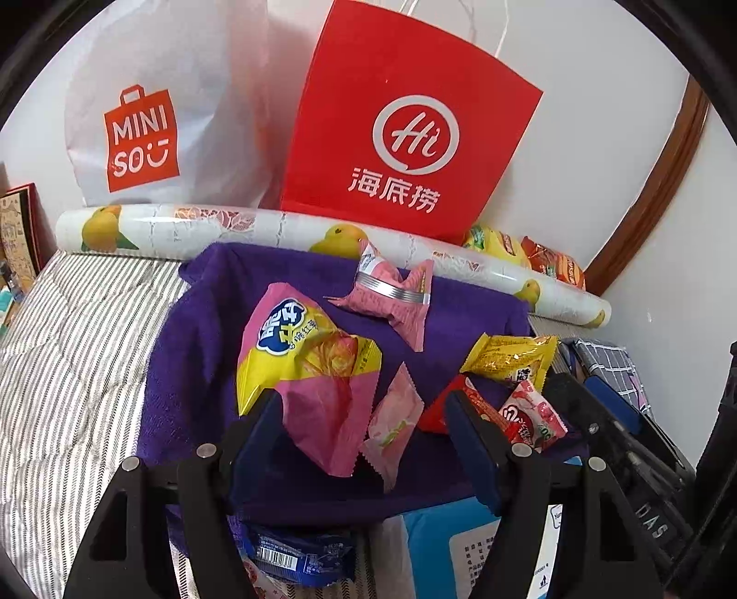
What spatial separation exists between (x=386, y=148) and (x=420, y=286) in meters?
0.138

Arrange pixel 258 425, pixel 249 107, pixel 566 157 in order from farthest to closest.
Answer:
pixel 566 157 → pixel 249 107 → pixel 258 425

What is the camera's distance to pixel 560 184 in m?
0.372

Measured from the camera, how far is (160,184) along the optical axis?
18.9 cm

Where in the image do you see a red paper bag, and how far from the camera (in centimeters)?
[406,125], 21.5 centimeters

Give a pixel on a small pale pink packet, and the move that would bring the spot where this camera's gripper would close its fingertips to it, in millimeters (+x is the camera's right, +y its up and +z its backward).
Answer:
(392, 426), offset (15, -21, -10)

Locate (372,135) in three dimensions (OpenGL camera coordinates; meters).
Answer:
(0.008, 0.172, -0.223)

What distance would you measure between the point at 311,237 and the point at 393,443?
17.9cm

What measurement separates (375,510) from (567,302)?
409mm

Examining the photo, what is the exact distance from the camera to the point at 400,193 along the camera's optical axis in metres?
0.273

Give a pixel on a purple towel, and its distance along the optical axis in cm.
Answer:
[207,332], 16.4 cm

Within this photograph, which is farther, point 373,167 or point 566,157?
point 566,157

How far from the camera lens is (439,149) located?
0.769ft

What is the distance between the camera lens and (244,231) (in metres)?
0.219

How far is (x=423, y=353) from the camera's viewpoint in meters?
0.251

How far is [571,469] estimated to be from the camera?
0.062m

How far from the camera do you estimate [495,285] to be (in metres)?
0.306

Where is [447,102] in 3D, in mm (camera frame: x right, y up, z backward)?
(77, 201, -196)

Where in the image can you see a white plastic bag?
[157, 111]

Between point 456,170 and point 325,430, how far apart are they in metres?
0.267

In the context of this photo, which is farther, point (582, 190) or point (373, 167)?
point (582, 190)
